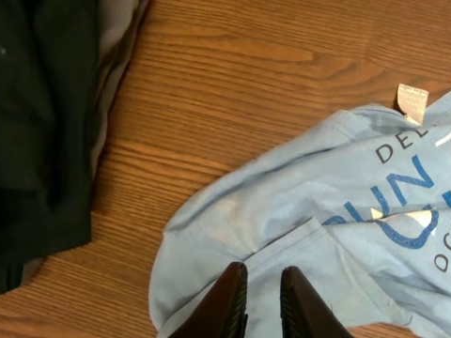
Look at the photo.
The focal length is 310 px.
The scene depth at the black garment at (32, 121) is 18.1 cm.
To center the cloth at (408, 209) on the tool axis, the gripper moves 12.0 cm to the right and 7.0 cm down.
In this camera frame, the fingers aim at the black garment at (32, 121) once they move up.
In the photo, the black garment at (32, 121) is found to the left of the gripper.
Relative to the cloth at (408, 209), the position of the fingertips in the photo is lower.
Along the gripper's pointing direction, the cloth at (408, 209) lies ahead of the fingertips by 14.4 cm.
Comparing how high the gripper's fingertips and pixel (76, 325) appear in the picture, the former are higher.
